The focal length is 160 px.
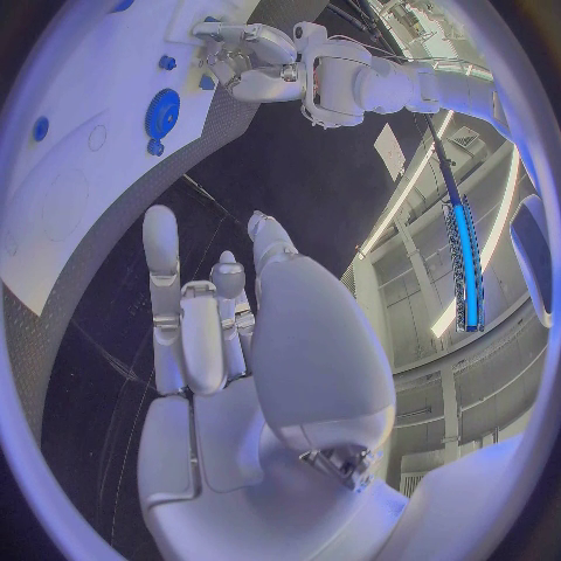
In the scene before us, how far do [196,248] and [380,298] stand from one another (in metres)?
2.960

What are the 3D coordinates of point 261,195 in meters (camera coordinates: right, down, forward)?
(-0.085, -0.423, 0.931)

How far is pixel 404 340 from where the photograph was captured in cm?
194.2

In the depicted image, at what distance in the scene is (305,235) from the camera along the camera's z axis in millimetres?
1046

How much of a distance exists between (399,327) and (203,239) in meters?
2.945

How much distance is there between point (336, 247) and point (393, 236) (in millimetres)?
2415

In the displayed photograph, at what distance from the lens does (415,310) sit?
1952mm

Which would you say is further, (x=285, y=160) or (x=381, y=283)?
(x=381, y=283)

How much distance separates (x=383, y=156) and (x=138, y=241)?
154.4cm

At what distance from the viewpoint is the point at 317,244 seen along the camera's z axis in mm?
1074

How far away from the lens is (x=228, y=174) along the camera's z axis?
2.820 feet

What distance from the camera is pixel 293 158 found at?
0.838m

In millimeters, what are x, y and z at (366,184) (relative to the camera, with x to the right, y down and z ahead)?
(625, -527, 896)

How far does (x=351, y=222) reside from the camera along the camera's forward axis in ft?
3.313

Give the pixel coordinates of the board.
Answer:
(70,188)

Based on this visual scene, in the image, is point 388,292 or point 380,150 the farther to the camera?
point 388,292

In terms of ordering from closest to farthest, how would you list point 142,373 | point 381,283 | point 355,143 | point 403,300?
point 142,373
point 355,143
point 403,300
point 381,283

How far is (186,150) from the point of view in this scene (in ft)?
0.881
